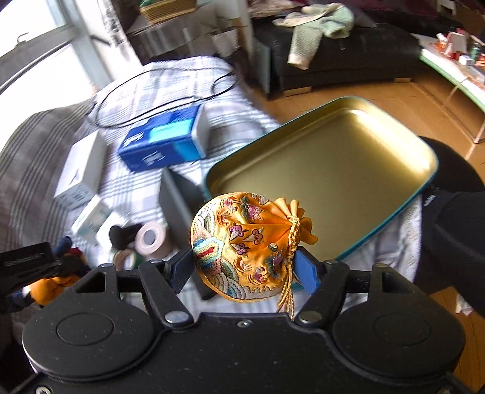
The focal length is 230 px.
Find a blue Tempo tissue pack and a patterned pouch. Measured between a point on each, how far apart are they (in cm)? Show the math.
Blue Tempo tissue pack: pixel (172, 137), depth ≈ 32.9 cm
Patterned pouch: pixel (245, 237), depth ≈ 11.8 cm
Gap across the image ≈ 15.9 cm
Depth gap = 32.9 - 11.8 = 21.1 cm
Straight-line distance = sqrt(gap across the image^2 + depth gap^2) = sqrt(15.9^2 + 21.1^2) = 26.4 cm
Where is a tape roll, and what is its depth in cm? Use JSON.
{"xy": [152, 244], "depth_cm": 27.6}
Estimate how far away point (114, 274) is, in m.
0.074
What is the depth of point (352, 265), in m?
0.238
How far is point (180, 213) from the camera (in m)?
0.242
